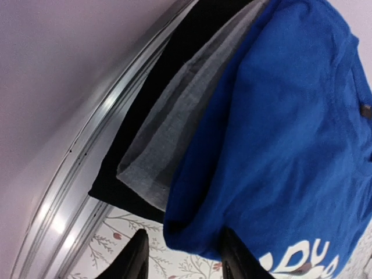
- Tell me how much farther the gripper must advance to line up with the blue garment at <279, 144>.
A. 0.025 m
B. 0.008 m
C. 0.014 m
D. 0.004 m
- A
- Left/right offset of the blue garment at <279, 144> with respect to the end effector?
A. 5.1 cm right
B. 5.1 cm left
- A
